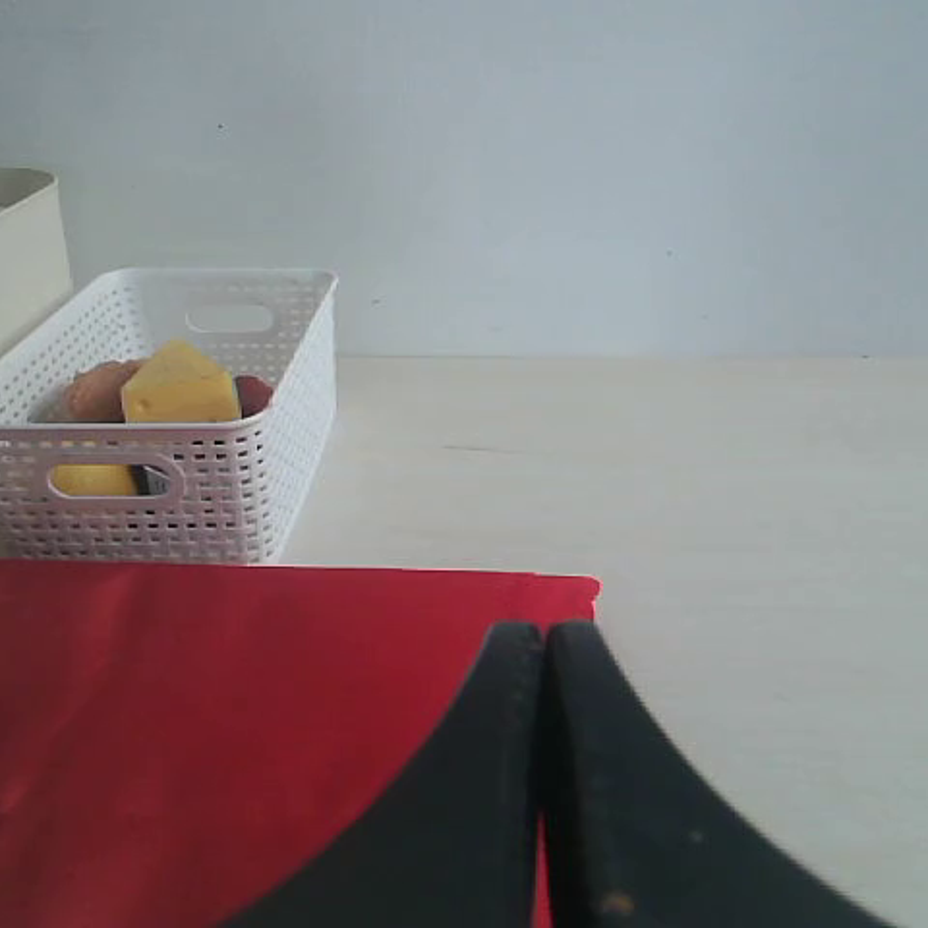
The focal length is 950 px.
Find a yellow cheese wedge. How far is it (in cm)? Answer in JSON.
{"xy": [178, 385], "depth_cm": 46.6}
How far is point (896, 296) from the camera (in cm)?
68.2
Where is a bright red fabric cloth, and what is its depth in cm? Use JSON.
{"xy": [151, 739], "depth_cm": 36.5}
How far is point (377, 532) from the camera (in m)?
0.50
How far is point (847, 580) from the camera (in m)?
0.47
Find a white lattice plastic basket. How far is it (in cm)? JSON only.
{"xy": [238, 474], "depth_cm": 43.6}
